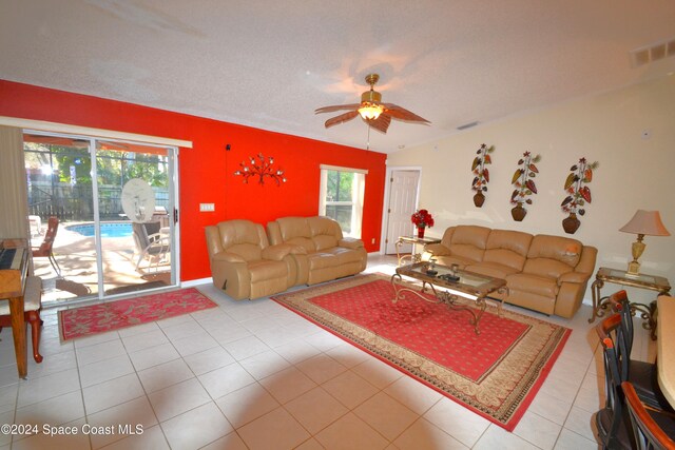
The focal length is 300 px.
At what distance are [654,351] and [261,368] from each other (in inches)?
156

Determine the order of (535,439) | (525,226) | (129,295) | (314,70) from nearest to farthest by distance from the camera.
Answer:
(535,439), (314,70), (129,295), (525,226)

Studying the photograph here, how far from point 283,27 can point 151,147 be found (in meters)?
2.51

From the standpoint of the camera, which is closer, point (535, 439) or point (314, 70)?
point (535, 439)

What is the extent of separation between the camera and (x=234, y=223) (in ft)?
14.1

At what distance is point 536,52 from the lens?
288 centimetres

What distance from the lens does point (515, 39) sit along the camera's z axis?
2662 millimetres

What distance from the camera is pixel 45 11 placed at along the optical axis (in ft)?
6.82

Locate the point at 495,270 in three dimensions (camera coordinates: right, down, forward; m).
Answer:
(2.22, 0.64, 4.20)

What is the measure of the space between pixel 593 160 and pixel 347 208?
13.9 ft

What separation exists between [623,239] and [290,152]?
16.5 ft

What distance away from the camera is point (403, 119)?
3018 mm

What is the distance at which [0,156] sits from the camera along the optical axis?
9.45 feet

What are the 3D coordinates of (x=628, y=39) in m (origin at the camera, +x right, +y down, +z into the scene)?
(2.69, -1.72, 2.76)

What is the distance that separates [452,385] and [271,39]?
3191 mm

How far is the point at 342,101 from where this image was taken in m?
3.79

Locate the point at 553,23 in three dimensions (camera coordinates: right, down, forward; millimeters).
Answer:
(1785, -1667, 2467)

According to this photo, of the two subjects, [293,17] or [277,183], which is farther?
[277,183]

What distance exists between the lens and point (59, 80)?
9.71ft

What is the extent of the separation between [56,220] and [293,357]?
3.21 meters

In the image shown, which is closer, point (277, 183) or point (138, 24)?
point (138, 24)

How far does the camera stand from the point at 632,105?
392cm

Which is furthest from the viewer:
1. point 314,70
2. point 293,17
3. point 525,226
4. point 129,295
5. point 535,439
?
point 525,226
